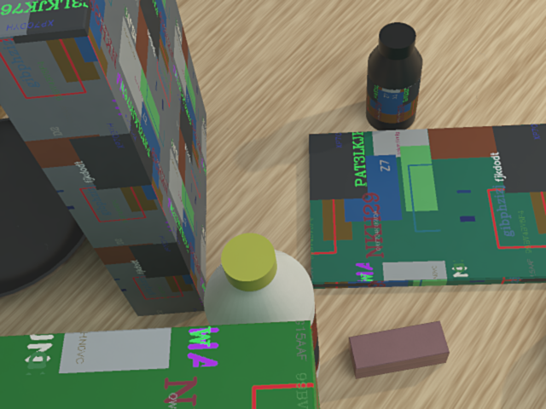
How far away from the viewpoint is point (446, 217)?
569mm

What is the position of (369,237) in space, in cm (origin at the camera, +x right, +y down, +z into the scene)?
(7.9, 2.7, 56.5)

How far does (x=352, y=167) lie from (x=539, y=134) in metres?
0.167

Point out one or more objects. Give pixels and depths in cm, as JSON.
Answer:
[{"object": "block", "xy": [398, 349], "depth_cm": 49.9}, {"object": "bottle", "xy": [393, 78], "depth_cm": 57.2}]

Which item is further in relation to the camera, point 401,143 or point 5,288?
point 401,143

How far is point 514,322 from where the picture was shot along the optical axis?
1.726 ft

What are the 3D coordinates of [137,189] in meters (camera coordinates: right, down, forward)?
(-0.079, -0.009, 0.403)

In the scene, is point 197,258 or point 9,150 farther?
point 9,150

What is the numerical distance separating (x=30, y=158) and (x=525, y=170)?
442mm

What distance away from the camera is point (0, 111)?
184.8 cm

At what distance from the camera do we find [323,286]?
1.812 feet

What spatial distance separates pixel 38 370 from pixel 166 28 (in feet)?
0.864

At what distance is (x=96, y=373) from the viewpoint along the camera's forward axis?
328 mm

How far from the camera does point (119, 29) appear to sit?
0.357m

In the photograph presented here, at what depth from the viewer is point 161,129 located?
0.442m

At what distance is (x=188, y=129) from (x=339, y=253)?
0.515ft

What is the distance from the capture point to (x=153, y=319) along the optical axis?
1.819 feet
